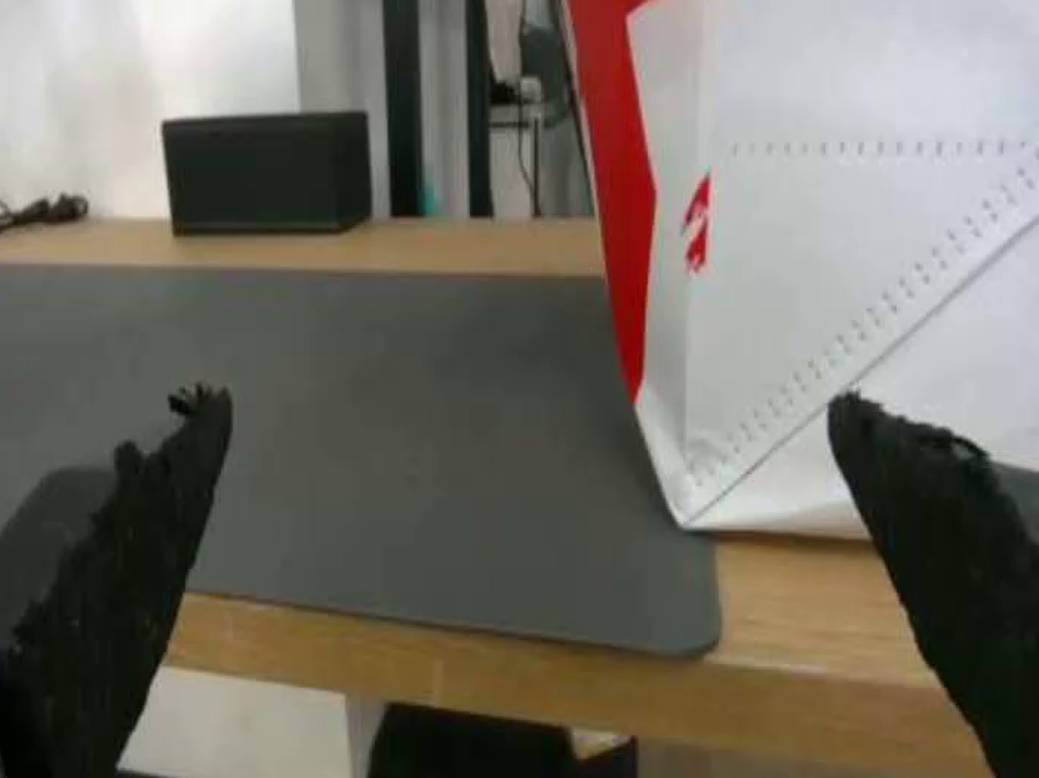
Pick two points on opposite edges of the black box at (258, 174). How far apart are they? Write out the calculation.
Physical size ≈ 22.4 cm
Edge pixels: (168, 179), (370, 170)
Size in the image = √((370 - 168)² + (179 - 170)²) = 202 px
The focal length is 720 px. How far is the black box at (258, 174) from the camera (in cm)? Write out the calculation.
Depth = focal length × physical size / size in the image = 720 × 22.4 / 202 = 79.8 cm
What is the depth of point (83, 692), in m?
0.084
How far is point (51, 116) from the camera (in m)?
0.951
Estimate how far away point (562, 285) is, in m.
0.579
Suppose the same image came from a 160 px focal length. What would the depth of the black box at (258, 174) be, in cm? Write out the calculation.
Depth = focal length × physical size / size in the image = 160 × 22.4 / 202 = 17.7 cm
